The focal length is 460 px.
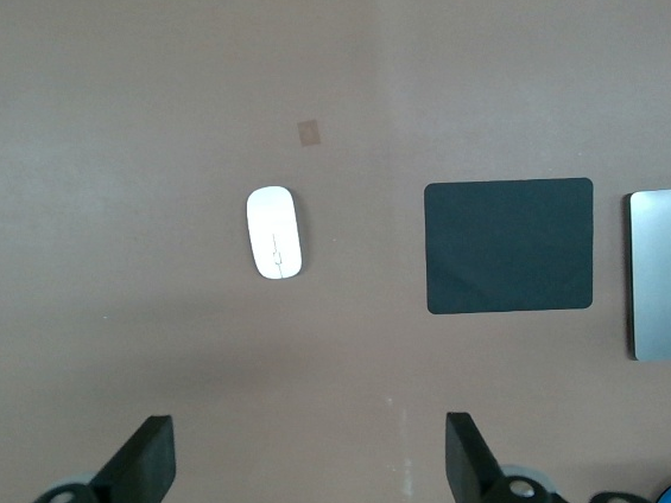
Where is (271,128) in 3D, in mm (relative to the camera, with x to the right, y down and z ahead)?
(-77, -148, 552)

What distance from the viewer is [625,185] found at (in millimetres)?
549

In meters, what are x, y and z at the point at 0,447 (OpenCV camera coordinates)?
(-0.439, 0.258, 0.606)

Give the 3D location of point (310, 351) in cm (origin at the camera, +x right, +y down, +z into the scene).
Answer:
(-3.1, 12.7, 58.2)

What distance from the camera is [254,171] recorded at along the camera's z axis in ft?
1.83

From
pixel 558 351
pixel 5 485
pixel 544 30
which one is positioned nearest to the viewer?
pixel 544 30

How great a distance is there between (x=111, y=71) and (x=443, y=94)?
0.40m

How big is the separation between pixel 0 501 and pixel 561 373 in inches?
29.62

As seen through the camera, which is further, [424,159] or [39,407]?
[39,407]

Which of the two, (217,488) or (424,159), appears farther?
(217,488)

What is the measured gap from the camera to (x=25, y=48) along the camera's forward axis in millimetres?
547

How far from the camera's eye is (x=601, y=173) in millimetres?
549

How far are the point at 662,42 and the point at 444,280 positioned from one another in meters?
0.38

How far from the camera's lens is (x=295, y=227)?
0.55m

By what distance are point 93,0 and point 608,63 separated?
24.12 inches

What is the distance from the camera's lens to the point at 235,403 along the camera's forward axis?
23.29 inches

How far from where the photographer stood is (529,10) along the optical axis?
52.9 cm

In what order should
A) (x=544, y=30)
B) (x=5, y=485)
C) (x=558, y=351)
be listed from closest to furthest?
(x=544, y=30) < (x=558, y=351) < (x=5, y=485)

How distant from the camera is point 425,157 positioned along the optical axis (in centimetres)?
55.1

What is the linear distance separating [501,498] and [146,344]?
56.2cm

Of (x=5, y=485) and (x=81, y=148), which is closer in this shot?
(x=81, y=148)

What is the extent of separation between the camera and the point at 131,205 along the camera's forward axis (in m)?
0.57

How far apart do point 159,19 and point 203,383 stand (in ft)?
1.47
